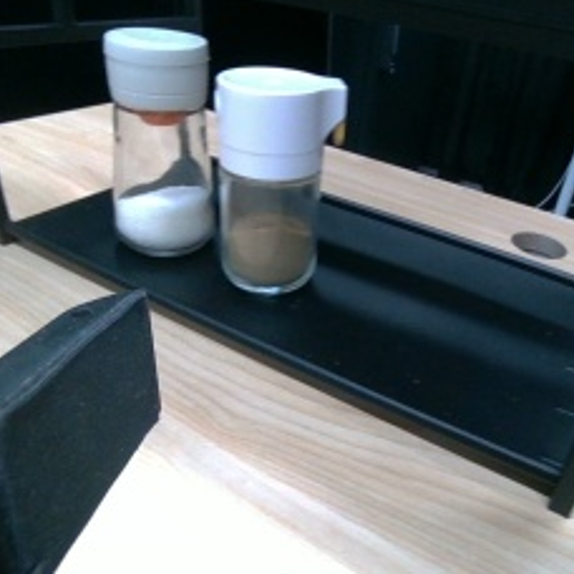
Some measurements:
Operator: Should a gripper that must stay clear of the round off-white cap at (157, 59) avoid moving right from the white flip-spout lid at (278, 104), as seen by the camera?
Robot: No
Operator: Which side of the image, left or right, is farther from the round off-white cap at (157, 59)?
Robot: Right
